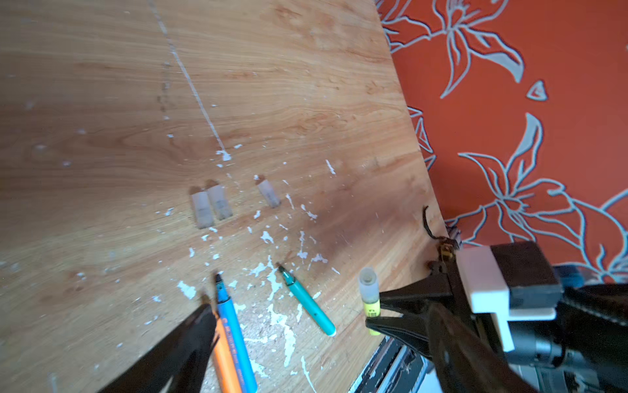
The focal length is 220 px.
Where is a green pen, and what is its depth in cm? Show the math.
Location: (295, 287)
Edges: (277, 265), (334, 335)
Size in pixels = √((334 − 277)² + (335 − 265)²) = 90 px
Real size ≈ 12.5 cm
Depth = focal length × real size ÷ size in pixels = 220 × 12.5 ÷ 90 = 30.6 cm
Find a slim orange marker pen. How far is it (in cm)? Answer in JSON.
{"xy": [223, 361], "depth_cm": 21.5}
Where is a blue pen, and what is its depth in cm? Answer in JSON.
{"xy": [225, 303], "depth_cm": 22.6}
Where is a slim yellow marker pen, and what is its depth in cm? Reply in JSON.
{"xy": [367, 280], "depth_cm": 17.6}
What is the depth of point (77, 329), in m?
0.169
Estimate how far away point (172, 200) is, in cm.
22.4
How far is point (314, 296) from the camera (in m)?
0.312
